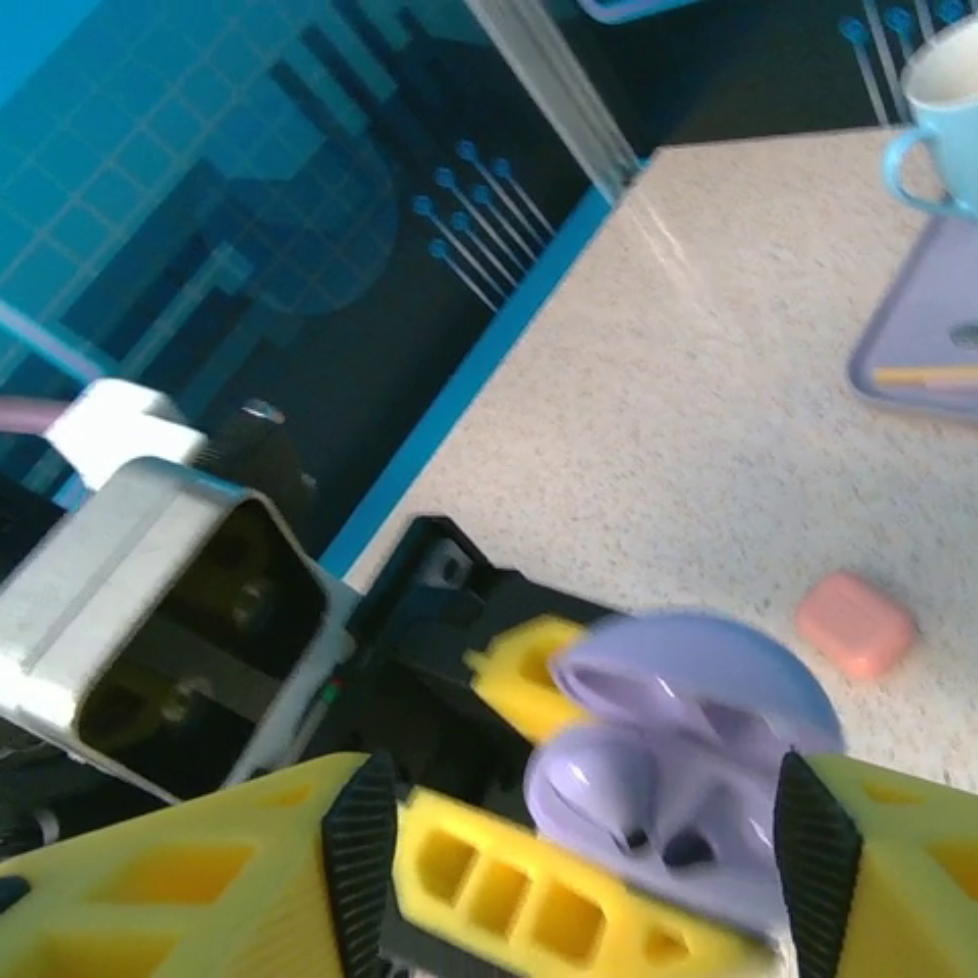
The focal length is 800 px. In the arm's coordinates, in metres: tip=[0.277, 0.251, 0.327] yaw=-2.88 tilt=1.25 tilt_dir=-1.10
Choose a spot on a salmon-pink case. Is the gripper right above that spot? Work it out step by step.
Salmon-pink case: pixel (854, 622)
Spot straight below the gripper: (704, 866)
Offset right in the image ≈ -0.017 m (as if seen from straight overhead; perspective puts the point's pixel right of the landing spot)
Offset up in the image ≈ 0.186 m
Image right, in the arm's axes = (cos(yaw), sin(yaw)) = (cos(-2.88), sin(-2.88)) = (-0.966, -0.259)
Image up, in the arm's axes = (-sin(yaw), cos(yaw)) = (0.259, -0.966)
Move = offset right × image right + offset up × image up = -0.017 × (-0.966, -0.259) + 0.186 × (0.259, -0.966) = (0.065, -0.175) m
Target = tip + move = (0.277, 0.251) + (0.065, -0.175) = (0.342, 0.076) m
Length of the move = √(0.065² + (-0.175)²) = 0.187 m
Lined up (within 0.02 m)? 0.187 ≥ 0.02, so no
